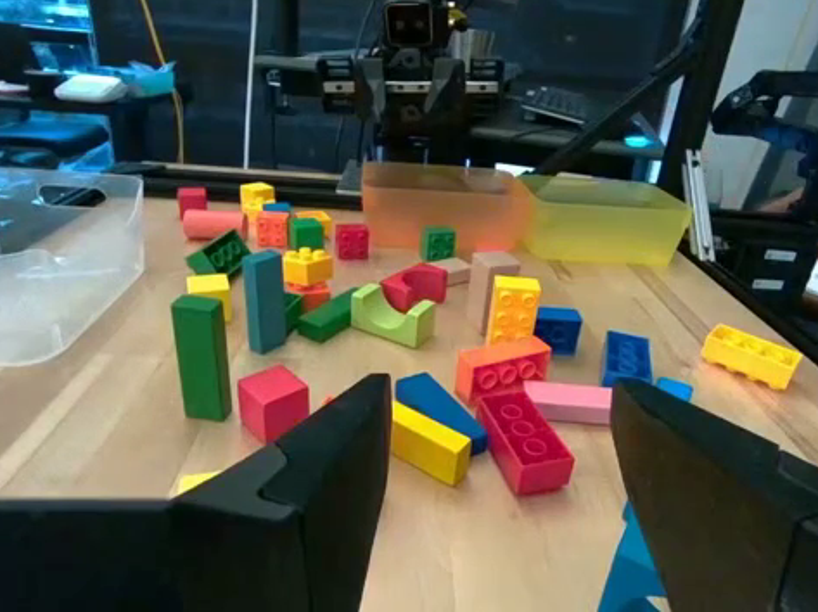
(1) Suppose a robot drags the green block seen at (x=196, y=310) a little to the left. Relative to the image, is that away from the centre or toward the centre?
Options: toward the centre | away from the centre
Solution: away from the centre
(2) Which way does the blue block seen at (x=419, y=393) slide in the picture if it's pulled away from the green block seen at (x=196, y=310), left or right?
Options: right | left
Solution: right
